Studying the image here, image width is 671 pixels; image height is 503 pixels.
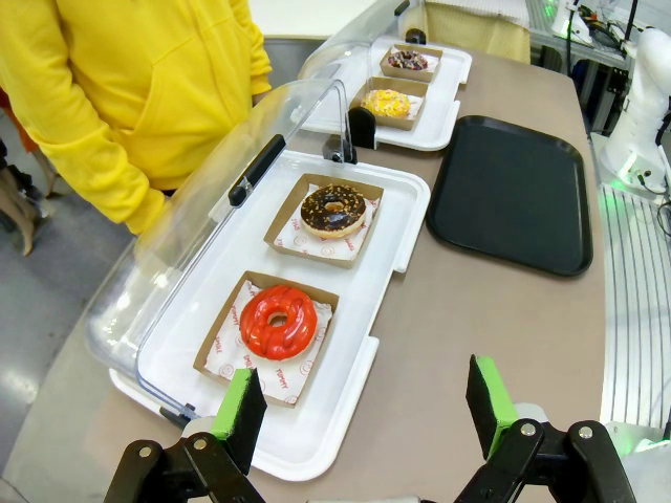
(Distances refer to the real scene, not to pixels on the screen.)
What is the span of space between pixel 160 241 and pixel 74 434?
1.572 metres

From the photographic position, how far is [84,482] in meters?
1.148

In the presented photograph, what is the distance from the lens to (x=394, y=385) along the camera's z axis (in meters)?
0.413

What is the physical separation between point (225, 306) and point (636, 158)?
0.952m

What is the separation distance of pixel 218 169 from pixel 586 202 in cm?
57.5

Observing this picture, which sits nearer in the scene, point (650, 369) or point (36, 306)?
point (650, 369)

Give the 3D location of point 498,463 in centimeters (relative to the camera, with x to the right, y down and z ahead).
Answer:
(3.9, 4.8, 8.1)

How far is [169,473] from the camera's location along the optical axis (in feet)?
0.286

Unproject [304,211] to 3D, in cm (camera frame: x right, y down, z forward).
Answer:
(-5.5, -8.6, 53.3)

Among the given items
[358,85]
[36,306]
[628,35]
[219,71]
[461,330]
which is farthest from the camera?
[36,306]

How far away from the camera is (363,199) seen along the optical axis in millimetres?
535

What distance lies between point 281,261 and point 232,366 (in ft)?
0.529

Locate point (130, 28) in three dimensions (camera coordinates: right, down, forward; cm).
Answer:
(-30.4, -34.7, 40.2)

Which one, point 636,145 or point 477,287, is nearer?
point 477,287

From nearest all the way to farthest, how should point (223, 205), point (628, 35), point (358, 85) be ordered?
point (223, 205)
point (358, 85)
point (628, 35)

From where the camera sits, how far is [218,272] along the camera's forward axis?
1.689 feet

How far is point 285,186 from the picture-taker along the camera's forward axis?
1.963ft

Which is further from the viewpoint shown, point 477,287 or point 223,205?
point 477,287

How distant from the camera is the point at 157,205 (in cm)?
59.2

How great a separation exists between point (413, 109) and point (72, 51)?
61.8cm

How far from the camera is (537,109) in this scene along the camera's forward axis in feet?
2.367

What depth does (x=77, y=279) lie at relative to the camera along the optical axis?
1.751 meters

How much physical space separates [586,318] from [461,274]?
0.189 meters
